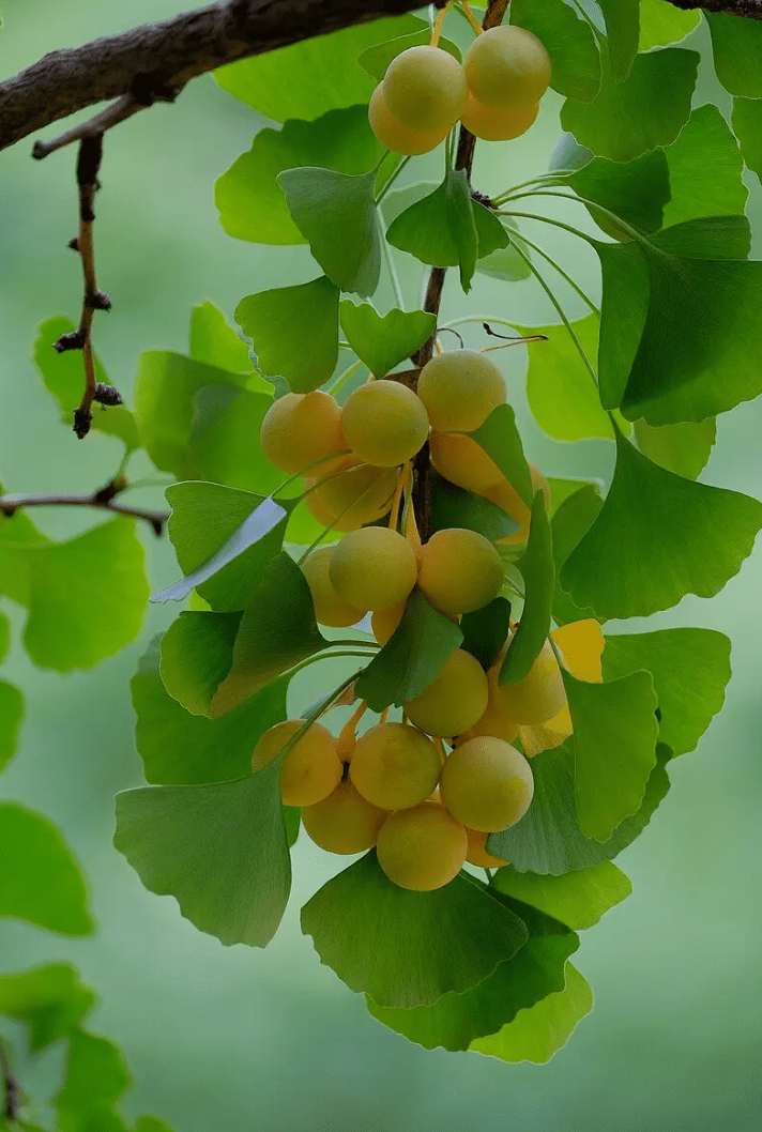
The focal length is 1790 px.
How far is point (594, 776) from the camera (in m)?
0.445
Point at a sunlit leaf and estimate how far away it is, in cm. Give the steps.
Position in the image: (408, 934)
Endpoints: (301, 922), (519, 948)
Span in pixels = sqrt((519 - 301)**2 + (948 - 922)**2) = 220 px
True span ~ 5.8 cm
Depth = focal length * true span / span in pixels = 1790 * 5.8 / 220 = 47.2 cm
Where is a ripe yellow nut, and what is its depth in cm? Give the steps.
Position in the image: (487, 784)
Endpoints: (465, 743), (508, 825)
Span in pixels = sqrt((508 - 465)**2 + (825 - 743)**2) = 93 px
True span ~ 2.3 cm
Depth = focal length * true span / span in pixels = 1790 * 2.3 / 93 = 44.3 cm
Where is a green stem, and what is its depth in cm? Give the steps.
Position in the image: (559, 312)
Endpoints: (512, 239), (597, 386)
Span in pixels = sqrt((597 - 512)**2 + (386 - 239)**2) = 170 px
True span ~ 5.0 cm
Depth = focal length * true span / span in pixels = 1790 * 5.0 / 170 = 52.6 cm
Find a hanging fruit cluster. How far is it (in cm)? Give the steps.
Position in the image: (379, 571)
Endpoints: (393, 382), (429, 889)
Span in pixels = sqrt((429 - 393)**2 + (889 - 382)**2) = 508 px
True span ~ 13.0 cm
Depth = focal length * true span / span in pixels = 1790 * 13.0 / 508 = 45.8 cm
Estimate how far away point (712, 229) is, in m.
0.476
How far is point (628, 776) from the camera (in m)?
0.437
